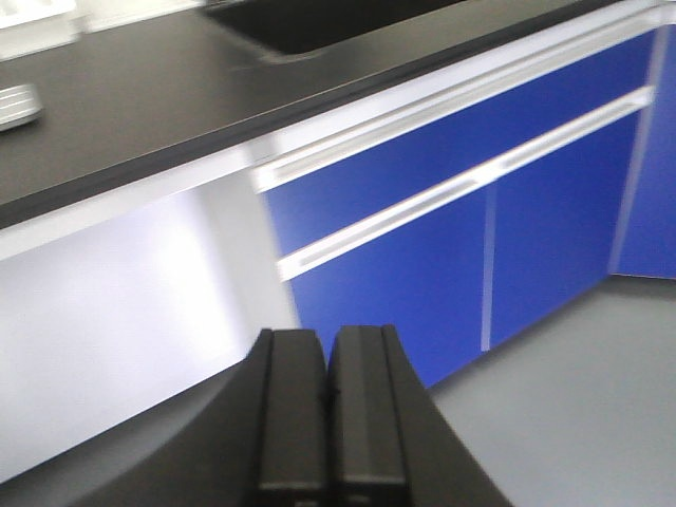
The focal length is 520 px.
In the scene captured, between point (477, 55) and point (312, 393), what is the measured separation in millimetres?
675

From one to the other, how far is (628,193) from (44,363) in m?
1.154

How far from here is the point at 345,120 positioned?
628 millimetres

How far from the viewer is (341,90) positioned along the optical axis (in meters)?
0.601

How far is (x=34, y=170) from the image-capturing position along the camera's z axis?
51.1 centimetres

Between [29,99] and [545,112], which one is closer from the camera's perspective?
[29,99]

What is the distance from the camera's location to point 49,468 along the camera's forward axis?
1056mm

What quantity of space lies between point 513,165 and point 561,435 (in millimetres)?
662

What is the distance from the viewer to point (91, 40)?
904 mm

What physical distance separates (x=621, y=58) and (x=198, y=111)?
2.256ft

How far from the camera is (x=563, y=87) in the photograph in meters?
0.805

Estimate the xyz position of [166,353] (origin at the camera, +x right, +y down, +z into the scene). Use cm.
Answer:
(-33.4, 25.8, 109.7)

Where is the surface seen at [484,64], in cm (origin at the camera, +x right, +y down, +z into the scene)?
(21.2, -22.1, 70.2)

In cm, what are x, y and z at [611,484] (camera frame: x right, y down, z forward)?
(56.2, 50.2, 103.5)

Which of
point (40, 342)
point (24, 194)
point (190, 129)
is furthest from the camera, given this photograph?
point (40, 342)

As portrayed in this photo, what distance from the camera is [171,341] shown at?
109.1cm

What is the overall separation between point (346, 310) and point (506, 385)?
0.650 m

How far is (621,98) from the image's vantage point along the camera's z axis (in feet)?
2.911

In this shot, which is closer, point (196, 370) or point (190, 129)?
point (190, 129)

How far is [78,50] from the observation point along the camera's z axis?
2.861 feet

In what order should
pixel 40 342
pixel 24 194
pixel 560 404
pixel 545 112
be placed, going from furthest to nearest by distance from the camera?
pixel 560 404, pixel 40 342, pixel 545 112, pixel 24 194

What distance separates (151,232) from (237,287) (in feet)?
0.658

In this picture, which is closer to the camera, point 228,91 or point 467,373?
point 228,91
